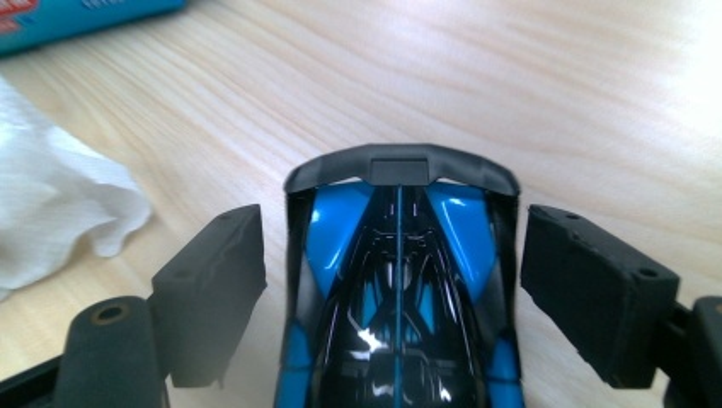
Operator: From where the camera is, is the blue toy car at (397, 298) the more distant one compared to pixel (273, 111)?
A) Yes B) No
Robot: B)
Operator: Looking at this photo, what's the depth of pixel (246, 232)?
A) 3.8 centimetres B) 8.2 centimetres C) 5.6 centimetres
Robot: B)
Operator: How far is pixel (431, 373) from where the picture was taken?
A) 2.0 centimetres B) 1.0 centimetres C) 7.7 centimetres D) 3.9 centimetres
Robot: C)
